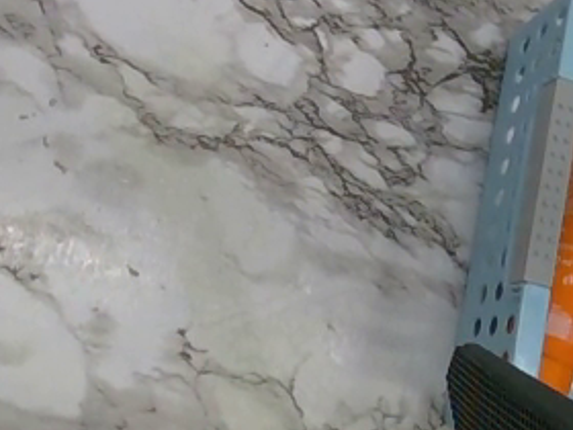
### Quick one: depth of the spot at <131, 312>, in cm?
The spot at <131, 312> is at a depth of 33.6 centimetres.

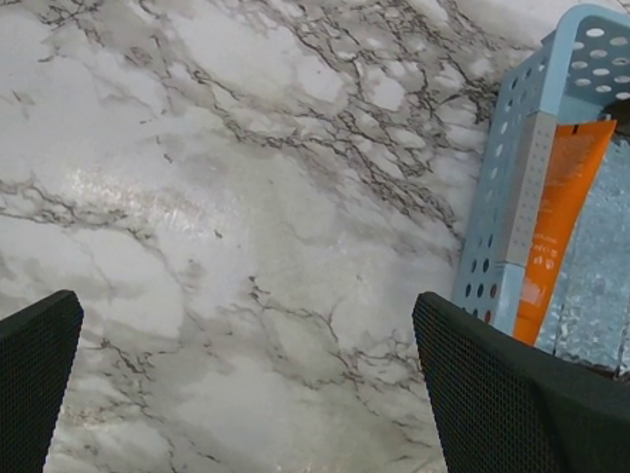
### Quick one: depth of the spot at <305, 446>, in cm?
The spot at <305, 446> is at a depth of 33.3 centimetres.

